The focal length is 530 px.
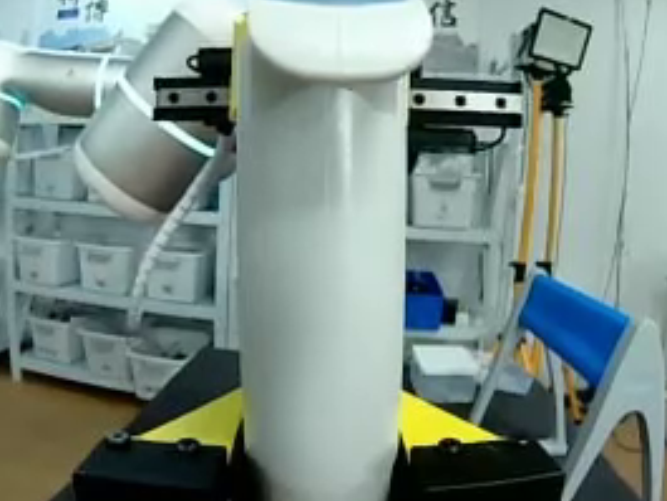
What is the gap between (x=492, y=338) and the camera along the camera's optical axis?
2.211m

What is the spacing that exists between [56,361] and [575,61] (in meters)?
2.798

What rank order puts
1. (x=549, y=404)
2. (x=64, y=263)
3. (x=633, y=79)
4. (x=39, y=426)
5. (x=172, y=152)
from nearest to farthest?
(x=172, y=152) < (x=549, y=404) < (x=39, y=426) < (x=64, y=263) < (x=633, y=79)

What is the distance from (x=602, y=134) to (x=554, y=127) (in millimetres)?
589

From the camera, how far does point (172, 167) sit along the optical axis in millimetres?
348

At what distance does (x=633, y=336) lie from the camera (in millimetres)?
378

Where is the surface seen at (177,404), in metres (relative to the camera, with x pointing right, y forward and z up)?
(-0.250, 0.812, -0.252)

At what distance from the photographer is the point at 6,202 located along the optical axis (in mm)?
2320

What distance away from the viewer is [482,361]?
3.328ft

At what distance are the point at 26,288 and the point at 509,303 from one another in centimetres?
226.9

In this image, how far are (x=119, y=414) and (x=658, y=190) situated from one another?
3066 millimetres

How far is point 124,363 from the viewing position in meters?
2.307

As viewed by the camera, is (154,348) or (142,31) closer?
(154,348)

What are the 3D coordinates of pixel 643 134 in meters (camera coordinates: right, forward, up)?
(1.758, 2.589, 0.616)

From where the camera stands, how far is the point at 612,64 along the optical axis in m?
2.553

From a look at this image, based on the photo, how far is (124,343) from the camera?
2.281m

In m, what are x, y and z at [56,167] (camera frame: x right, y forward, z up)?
(-1.340, 2.300, 0.380)

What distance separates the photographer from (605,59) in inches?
100.51

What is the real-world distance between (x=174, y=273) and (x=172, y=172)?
2.045 meters

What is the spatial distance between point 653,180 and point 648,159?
11.9 centimetres

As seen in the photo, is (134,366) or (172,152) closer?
(172,152)

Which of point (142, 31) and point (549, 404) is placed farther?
point (142, 31)

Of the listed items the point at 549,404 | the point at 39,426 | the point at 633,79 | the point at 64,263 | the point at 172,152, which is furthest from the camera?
the point at 633,79
